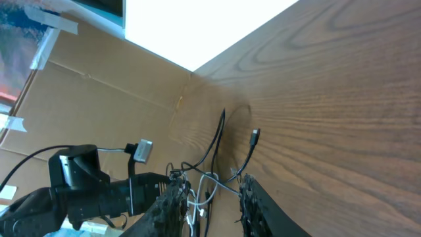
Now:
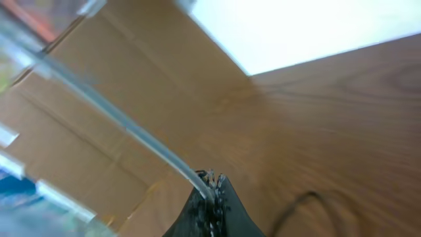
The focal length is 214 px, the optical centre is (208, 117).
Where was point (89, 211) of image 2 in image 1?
[103, 224]
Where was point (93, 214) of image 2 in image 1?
[106, 225]
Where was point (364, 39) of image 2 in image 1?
[244, 30]
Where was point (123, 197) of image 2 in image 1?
hidden
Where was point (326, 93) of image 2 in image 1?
[231, 74]
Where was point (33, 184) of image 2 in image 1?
hidden
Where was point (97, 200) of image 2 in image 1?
hidden
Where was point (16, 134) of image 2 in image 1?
[15, 188]
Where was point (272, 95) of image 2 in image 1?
[206, 83]
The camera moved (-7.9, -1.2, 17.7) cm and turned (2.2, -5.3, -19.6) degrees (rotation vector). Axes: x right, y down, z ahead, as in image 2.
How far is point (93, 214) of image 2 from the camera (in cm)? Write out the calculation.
Match in image 1: (106, 225)
Lens distortion: small
Corrected for the turn = (106, 225) rotated by (-2.2, 5.3, 19.6) degrees = (97, 194)
Shift in y = 194 - 214 = -20 px
Pixels from centre = 194 - 117 = 77 px
Depth = (focal length * move down - pixels from centre * move ahead) / shift = (214 * (-1.2) - 77 * 17.7) / (-20) = (-256.8 - 1362.9) / (-20) = -1619.7 / (-20) = 81.0 cm
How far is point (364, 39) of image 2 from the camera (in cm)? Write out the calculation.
Match in image 1: (244, 30)
Lens distortion: small
Corrected for the turn = (244, 30) rotated by (-2.2, 5.3, 19.6) degrees = (290, 58)
Shift in x = 290 - 364 = -74 px
Pixels from centre = 290 - 208 = 82 px
Depth = (focal length * move right - pixels from centre * move ahead) / shift = (214 * (-7.9) - 82 * 17.7) / (-74) = (-1690.6 - 1451.4) / (-74) = -3142 / (-74) = 42.5 cm
